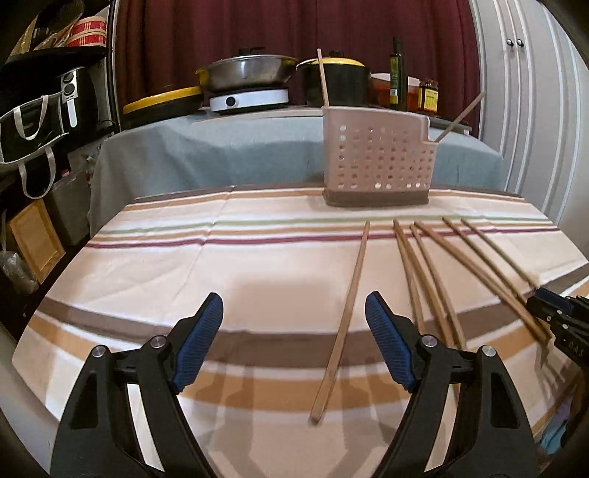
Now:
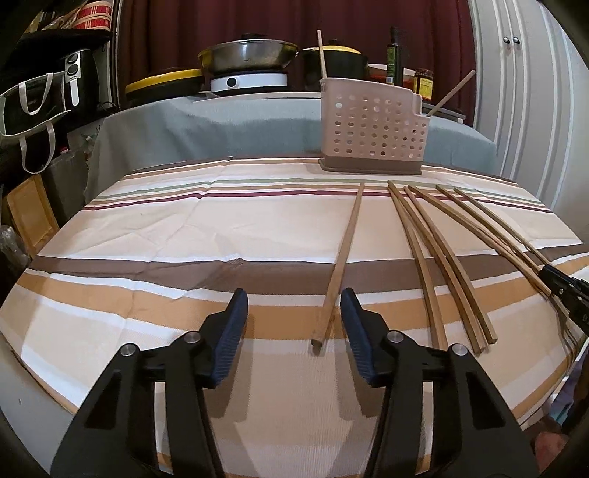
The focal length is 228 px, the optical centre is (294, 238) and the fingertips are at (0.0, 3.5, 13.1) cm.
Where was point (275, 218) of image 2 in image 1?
[278, 273]
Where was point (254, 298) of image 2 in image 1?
[256, 371]
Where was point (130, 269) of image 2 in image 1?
[139, 332]
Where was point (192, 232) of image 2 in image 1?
[196, 291]
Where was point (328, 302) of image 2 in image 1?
[327, 376]
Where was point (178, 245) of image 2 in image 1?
[183, 307]
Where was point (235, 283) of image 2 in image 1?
[239, 355]
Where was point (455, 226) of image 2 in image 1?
[459, 272]
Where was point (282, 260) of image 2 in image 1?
[285, 332]
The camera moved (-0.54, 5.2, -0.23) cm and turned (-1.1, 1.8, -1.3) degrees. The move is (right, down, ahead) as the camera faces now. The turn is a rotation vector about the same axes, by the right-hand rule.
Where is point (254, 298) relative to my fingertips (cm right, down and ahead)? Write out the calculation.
In image 1: (256, 371)
Lens distortion: too large to triangulate
Estimated depth: about 14.3 cm
Right of the camera: about -2.6 cm
Down from the camera: about 3.9 cm
Offset = (right, down, depth) - fingertips = (-2.6, 3.9, 14.3) - (0.0, 3.5, 13.1) = (-2.6, 0.4, 1.2) cm
Between the fingers? maybe
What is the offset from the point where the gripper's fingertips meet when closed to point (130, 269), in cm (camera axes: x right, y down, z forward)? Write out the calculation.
In image 1: (139, 332)
Lens distortion: too large to triangulate
Estimated depth: about 15.8 cm
Right of the camera: about -14.2 cm
Down from the camera: about 2.7 cm
Offset = (right, down, depth) - fingertips = (-14.2, 2.7, 15.8) - (0.0, 3.5, 13.1) = (-14.2, -0.8, 2.7) cm
Between the fingers? no
